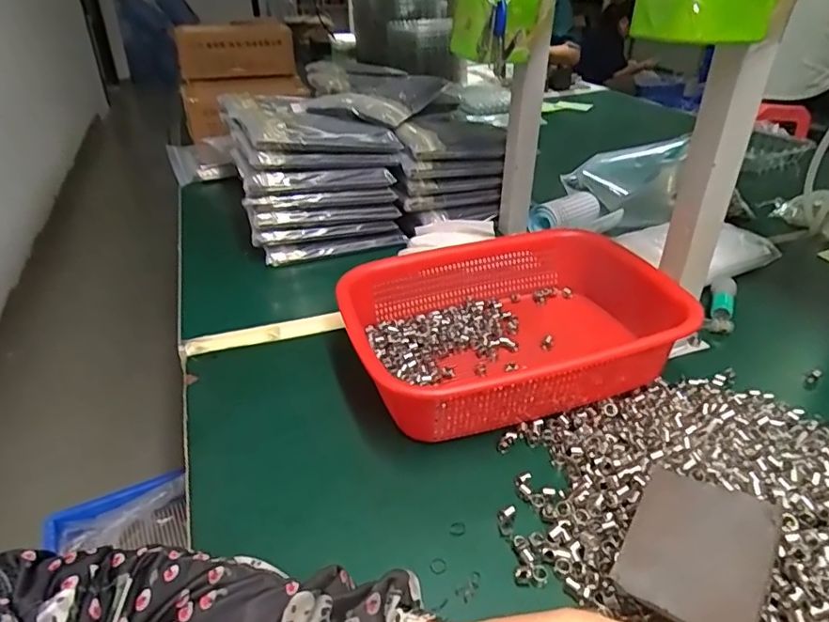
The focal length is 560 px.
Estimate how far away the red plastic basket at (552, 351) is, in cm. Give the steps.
Edges: (360, 363), (686, 290)
Physical size ≈ 30.4 cm
Apparent size = sqrt((686 - 360)^2 + (363 - 290)^2) = 334 px
Distance from the camera = focal length * physical size / apparent size = 560 * 30.4 / 334 = 51.0 cm
